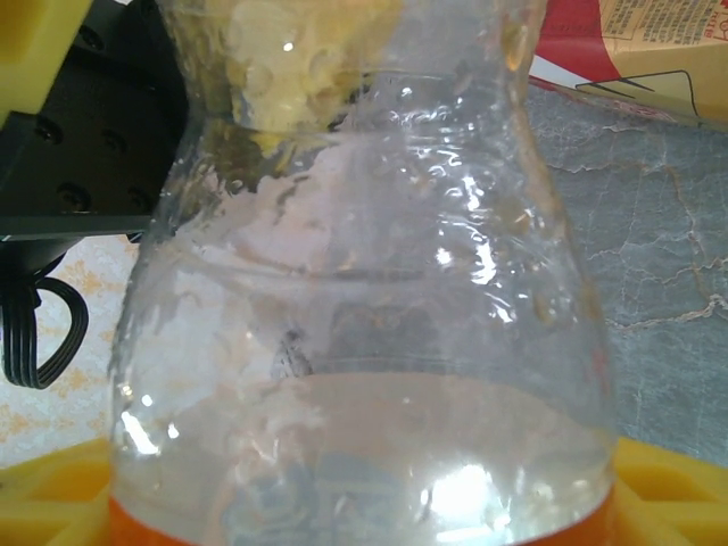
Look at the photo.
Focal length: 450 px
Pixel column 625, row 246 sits 208 millimetres from the camera.
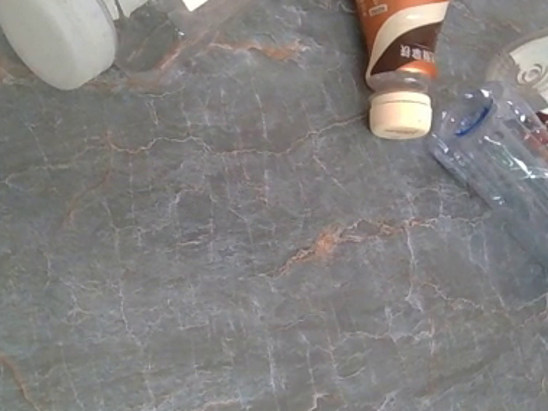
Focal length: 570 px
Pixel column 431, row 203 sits 335 millimetres from the camera.
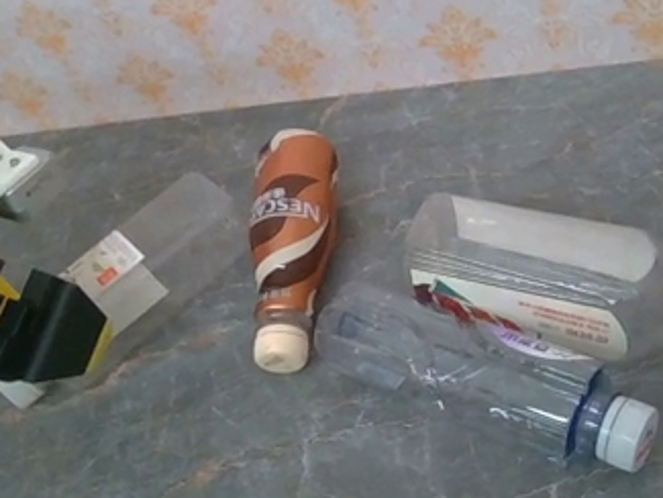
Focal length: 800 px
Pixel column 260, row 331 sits 481 millimetres from the camera.
